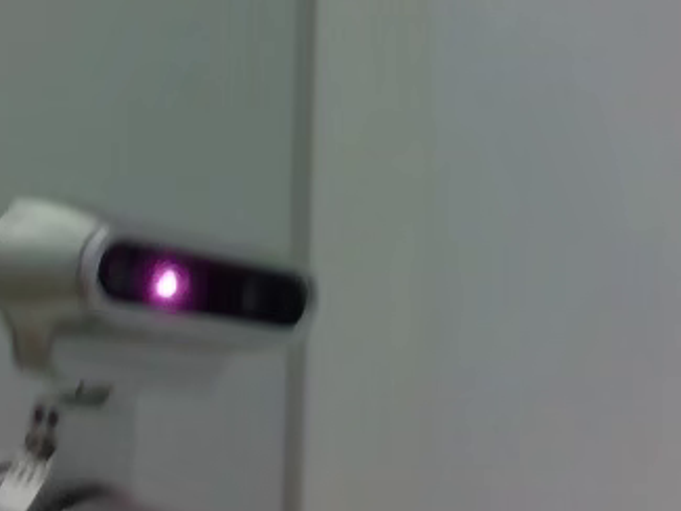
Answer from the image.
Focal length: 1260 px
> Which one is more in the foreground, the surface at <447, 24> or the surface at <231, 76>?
The surface at <447, 24>
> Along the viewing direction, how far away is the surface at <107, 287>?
0.31 meters
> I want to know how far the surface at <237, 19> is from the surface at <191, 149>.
0.14 meters
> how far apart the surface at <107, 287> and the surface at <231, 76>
1.00 meters
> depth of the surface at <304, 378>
1.29 meters
